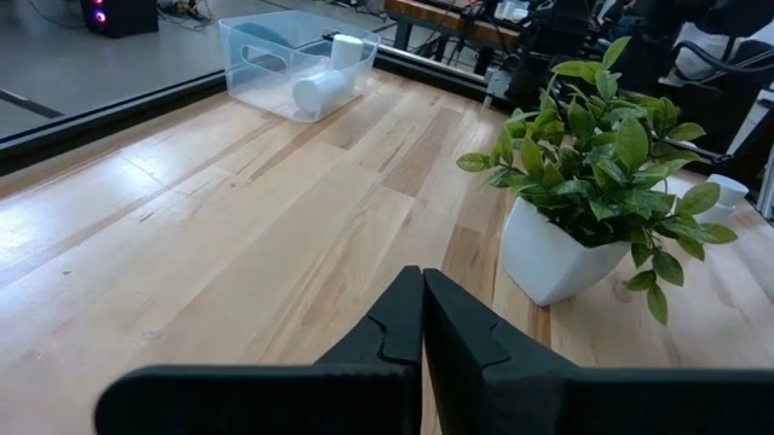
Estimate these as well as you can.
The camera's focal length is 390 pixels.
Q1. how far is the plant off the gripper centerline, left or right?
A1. right 114 mm

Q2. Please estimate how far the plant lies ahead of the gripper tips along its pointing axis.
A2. 142 mm

